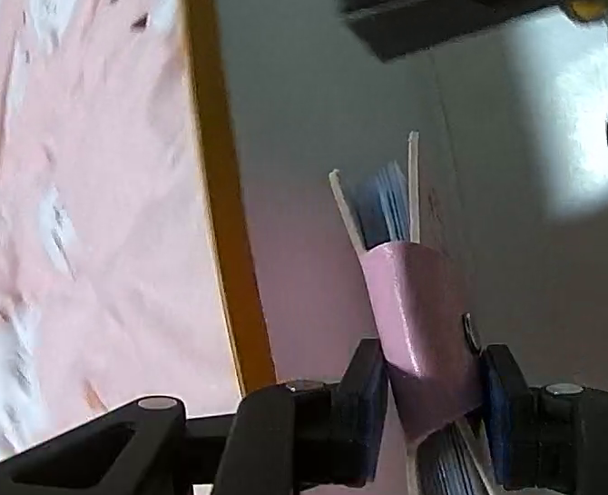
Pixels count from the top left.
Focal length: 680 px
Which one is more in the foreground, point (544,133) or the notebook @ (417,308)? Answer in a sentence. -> The notebook @ (417,308) is closer to the camera.
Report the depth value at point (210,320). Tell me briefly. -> Around 12.2 inches.
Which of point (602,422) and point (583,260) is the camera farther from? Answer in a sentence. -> Point (583,260) lies farther out.
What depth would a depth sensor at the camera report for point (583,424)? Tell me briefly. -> Somewhere near 3.6 inches.
